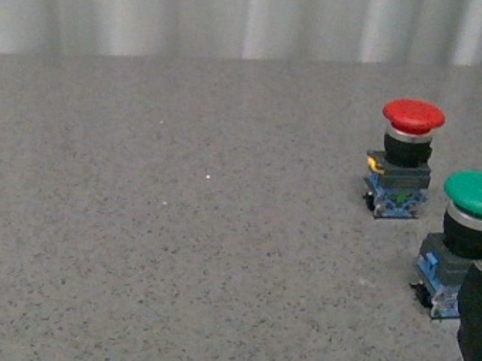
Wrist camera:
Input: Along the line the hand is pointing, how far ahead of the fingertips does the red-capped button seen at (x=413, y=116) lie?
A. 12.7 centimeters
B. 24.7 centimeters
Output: B
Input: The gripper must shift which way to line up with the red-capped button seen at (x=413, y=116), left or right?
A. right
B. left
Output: A
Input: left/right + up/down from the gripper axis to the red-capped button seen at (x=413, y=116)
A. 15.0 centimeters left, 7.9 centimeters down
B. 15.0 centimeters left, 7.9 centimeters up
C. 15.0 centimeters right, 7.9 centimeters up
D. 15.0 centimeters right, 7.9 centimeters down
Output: D
